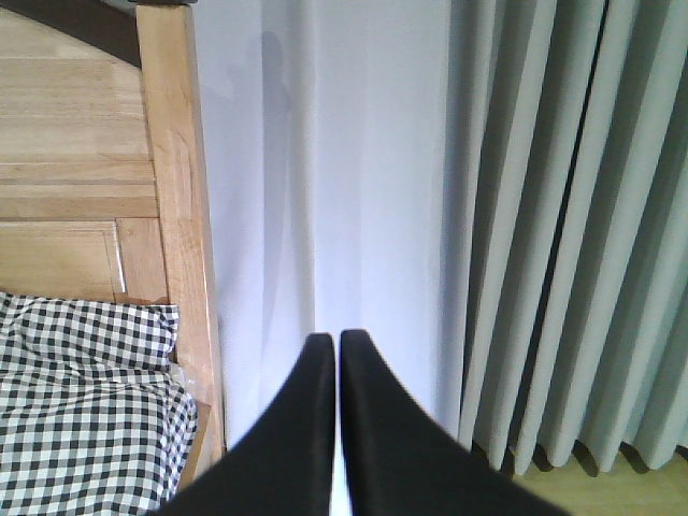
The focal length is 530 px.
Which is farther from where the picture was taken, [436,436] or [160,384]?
[160,384]

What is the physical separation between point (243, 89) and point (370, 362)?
81.7 centimetres

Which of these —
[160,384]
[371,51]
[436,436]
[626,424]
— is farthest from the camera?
[626,424]

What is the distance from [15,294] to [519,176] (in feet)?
2.895

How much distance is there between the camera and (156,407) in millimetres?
716

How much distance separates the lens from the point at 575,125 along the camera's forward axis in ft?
3.155

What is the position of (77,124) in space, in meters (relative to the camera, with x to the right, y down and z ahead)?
(-0.356, -0.154, 0.749)

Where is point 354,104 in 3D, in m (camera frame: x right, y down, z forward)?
(0.034, -0.210, 0.861)

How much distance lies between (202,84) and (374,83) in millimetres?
275

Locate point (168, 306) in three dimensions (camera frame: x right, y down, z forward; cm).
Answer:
(-25.9, 11.4, 84.1)

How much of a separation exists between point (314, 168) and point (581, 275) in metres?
0.660

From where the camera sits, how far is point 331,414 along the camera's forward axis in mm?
90

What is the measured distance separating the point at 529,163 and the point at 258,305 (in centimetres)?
58.7

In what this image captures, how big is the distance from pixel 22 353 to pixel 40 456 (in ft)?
0.599

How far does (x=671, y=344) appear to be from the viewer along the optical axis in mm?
1218

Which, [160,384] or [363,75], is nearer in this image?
[160,384]

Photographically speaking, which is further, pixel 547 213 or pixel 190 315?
pixel 547 213

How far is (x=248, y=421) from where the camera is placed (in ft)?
3.245

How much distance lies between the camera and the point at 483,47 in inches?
35.22

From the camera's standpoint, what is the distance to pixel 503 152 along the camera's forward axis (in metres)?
0.979

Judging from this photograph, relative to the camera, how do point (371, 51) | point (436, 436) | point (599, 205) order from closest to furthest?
1. point (436, 436)
2. point (371, 51)
3. point (599, 205)

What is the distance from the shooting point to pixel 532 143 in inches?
40.27

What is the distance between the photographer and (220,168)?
901mm
